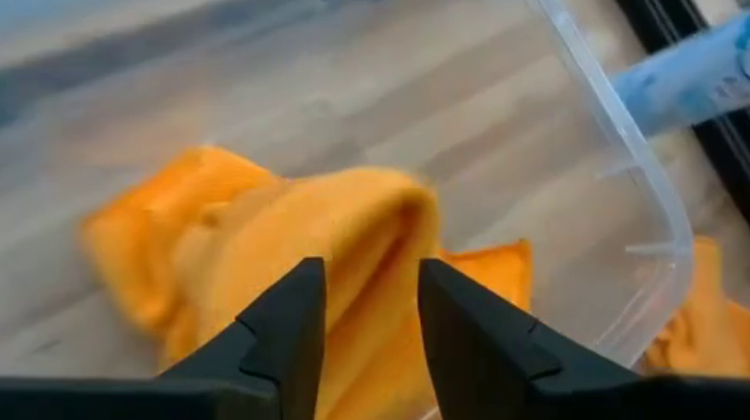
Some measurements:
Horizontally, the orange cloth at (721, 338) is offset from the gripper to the right.
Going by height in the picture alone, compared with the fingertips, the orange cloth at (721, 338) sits lower.
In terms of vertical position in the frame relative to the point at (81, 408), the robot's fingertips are further up.
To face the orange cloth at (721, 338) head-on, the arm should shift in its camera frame down.
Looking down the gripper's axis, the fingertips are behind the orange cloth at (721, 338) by 0.196 meters.
